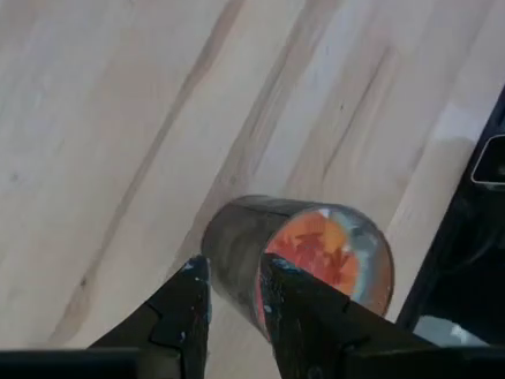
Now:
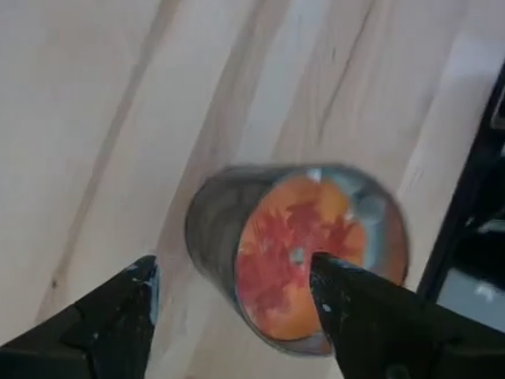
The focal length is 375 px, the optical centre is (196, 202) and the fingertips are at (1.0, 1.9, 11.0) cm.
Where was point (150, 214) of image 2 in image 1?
[173, 231]
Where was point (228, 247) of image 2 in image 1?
[249, 265]
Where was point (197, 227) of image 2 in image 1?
[216, 246]
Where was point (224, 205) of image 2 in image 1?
[245, 229]
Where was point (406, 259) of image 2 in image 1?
[391, 290]
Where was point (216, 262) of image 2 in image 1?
[234, 276]
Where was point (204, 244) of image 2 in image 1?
[223, 262]
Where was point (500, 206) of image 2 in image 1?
[472, 254]
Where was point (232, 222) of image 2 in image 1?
[253, 244]
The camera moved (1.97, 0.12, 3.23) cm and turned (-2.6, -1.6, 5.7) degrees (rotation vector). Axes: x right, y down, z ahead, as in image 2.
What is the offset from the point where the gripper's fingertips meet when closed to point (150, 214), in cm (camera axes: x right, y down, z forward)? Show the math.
Same point in image 1: (173, 231)
Lens distortion: small
Corrected for the turn = (173, 231) rotated by (2.6, 1.6, -5.7) degrees = (186, 216)
Parallax in x = 186 - 150 = 36 px
Pixels from centre = 186 - 196 = -10 px
Depth = (focal length * move right - pixels from centre * move ahead) / parallax = (375 * 1.97 - (-10) * 3.23) / 36 = (738.75 - (-32.3)) / 36 = 771.05 / 36 = 21.4 cm
Right of the camera = (x - centre x) * depth / focal length = (150 - 196) * 21.4 / 375 = -2.6 cm
Down from the camera = (y - centre y) * depth / focal length = (214 - 202) * 21.4 / 375 = 0.7 cm
Offset = (right, down, depth) - fingertips = (-2.6, 0.7, 21.4) - (1.0, 1.9, 11.0) = (-3.6, -1.2, 10.4) cm
Would closing now pinch that exact spot? no
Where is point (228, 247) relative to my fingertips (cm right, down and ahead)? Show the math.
Same point in image 1: (249, 265)
Lens distortion: small
Corrected for the turn = (249, 265) rotated by (2.6, 1.6, -5.7) degrees = (264, 242)
Parallax in x = 264 - 228 = 36 px
Pixels from centre = 264 - 196 = 68 px
Depth = (focal length * move right - pixels from centre * move ahead) / parallax = (375 * 1.97 - 68 * 3.23) / 36 = (738.75 - 219.64) / 36 = 519.11 / 36 = 14.4 cm
Right of the camera = (x - centre x) * depth / focal length = (228 - 196) * 14.4 / 375 = 1.2 cm
Down from the camera = (y - centre y) * depth / focal length = (247 - 202) * 14.4 / 375 = 1.7 cm
Offset = (right, down, depth) - fingertips = (1.2, 1.7, 14.4) - (1.0, 1.9, 11.0) = (0.2, -0.2, 3.4) cm
Would closing now pinch that exact spot? no
